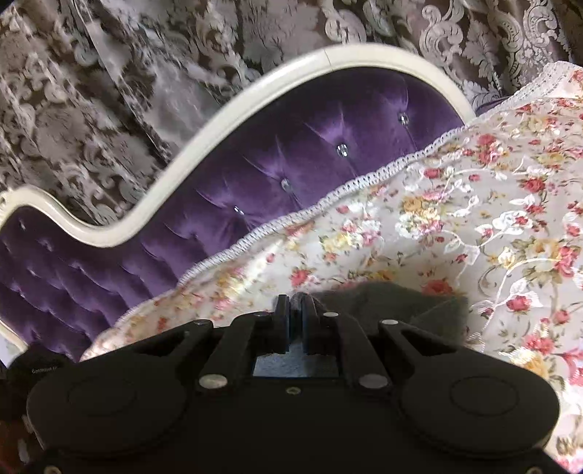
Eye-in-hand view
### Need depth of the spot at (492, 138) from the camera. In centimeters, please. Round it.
Roughly 23 cm.

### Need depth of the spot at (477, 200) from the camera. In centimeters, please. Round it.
Roughly 19 cm.

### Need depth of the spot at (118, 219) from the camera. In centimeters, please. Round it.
Roughly 50 cm.

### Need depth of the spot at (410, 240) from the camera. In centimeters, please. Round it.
Roughly 21 cm.

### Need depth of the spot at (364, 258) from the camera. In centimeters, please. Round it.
Roughly 23 cm.

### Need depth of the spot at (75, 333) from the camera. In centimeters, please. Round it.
Roughly 51 cm.

